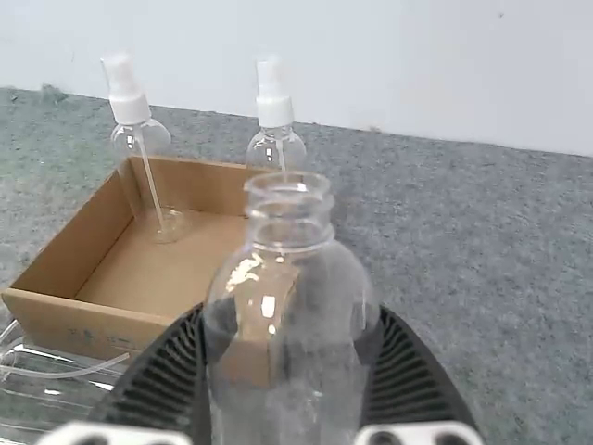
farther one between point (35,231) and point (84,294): Point (35,231).
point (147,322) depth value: 22.8 centimeters.
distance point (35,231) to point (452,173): 38.4 centimeters.
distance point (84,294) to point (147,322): 10.5 centimeters.
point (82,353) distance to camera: 26.4 centimeters.
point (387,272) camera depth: 32.1 centimeters.
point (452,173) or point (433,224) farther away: Point (452,173).
